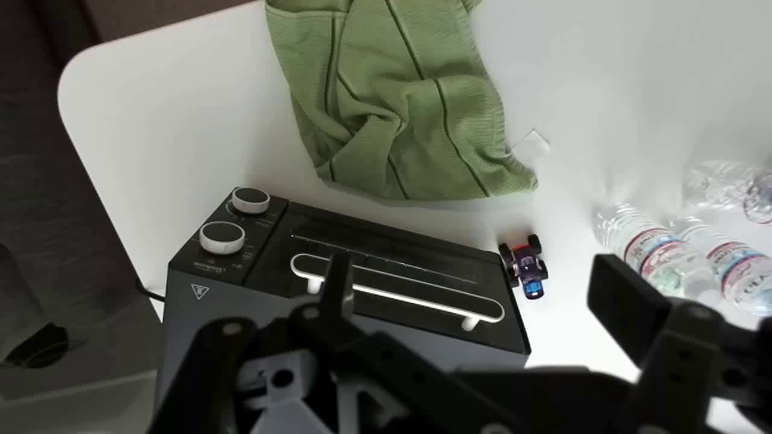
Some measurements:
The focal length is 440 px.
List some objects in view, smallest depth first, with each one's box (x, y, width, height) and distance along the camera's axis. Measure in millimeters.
1. clear plastic bottle: [595, 203, 124, 101], 438 mm
2. clear plastic bottle: [669, 217, 103, 99], 452 mm
3. green cloth towel: [266, 0, 271, 200], 511 mm
4. clear plastic bottle: [683, 159, 89, 65], 540 mm
5. purple toy car: [499, 234, 49, 66], 575 mm

